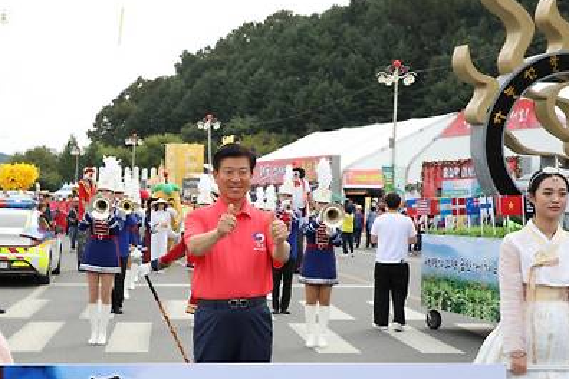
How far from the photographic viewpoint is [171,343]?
38.1ft

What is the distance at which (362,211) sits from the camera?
42624 mm

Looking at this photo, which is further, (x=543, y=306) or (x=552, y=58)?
(x=552, y=58)

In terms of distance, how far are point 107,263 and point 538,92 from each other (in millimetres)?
6729

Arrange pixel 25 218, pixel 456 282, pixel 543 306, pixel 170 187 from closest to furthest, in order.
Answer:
1. pixel 543 306
2. pixel 456 282
3. pixel 25 218
4. pixel 170 187

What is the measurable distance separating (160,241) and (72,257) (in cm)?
671

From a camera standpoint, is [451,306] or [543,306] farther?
[451,306]

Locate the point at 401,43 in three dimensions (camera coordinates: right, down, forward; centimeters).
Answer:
(927, -1157, 8136)

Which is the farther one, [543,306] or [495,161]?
[495,161]

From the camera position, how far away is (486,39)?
249 ft

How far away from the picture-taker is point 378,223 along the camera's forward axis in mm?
13480

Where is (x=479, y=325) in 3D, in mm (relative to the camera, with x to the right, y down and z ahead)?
(2768, 1937, 14443)

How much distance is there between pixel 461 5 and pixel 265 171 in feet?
115

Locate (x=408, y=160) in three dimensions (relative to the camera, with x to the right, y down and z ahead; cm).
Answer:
(560, -132, 4602)

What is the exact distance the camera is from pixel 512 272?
523 centimetres

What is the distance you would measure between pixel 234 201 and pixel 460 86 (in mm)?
70905

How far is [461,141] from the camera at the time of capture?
39.5 metres

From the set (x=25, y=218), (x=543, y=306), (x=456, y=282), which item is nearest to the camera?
(x=543, y=306)

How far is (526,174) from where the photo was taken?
22.7 meters

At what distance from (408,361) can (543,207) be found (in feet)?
18.7

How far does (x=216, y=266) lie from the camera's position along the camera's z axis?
513 cm

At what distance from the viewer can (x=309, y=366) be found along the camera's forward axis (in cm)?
474

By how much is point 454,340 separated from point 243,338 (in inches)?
313
